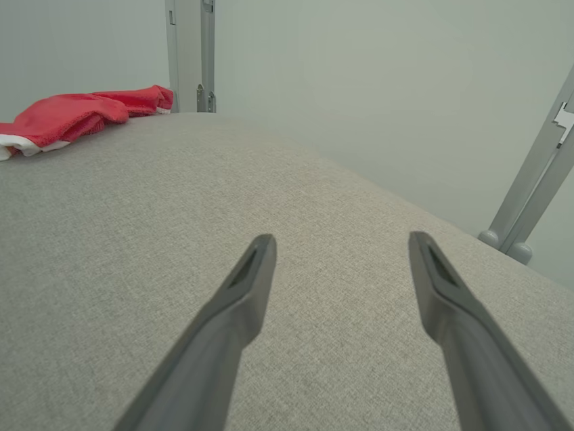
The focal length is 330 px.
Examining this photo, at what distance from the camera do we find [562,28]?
448 mm

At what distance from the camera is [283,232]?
0.31m

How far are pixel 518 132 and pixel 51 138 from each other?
68.4 cm

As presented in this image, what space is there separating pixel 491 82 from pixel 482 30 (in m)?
0.09

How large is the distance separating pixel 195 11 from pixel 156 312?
1031 millimetres

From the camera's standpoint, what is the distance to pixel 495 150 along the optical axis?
22.59 inches

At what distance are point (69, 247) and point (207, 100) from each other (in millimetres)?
960

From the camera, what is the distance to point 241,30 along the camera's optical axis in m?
0.95

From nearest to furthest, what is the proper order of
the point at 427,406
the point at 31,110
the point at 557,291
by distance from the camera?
the point at 427,406, the point at 557,291, the point at 31,110

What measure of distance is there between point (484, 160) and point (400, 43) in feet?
0.94

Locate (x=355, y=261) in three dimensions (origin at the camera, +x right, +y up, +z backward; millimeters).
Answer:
(60, -41, -289)

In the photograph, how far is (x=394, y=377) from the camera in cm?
20.0

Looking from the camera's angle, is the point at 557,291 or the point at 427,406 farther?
the point at 557,291

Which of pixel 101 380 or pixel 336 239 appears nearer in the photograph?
pixel 101 380

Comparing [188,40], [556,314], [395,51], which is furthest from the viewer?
[188,40]

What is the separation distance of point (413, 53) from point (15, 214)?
65.9 cm

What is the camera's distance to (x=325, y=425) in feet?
0.58

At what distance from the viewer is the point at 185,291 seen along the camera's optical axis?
0.25 meters

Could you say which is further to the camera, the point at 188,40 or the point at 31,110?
the point at 188,40

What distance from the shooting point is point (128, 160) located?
411 mm

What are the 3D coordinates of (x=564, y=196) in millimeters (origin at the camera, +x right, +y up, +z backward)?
(487, 33, -523)

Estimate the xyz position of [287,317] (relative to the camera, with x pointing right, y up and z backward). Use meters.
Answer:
(0.001, -0.071, -0.233)

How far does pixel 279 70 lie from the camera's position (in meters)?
0.90
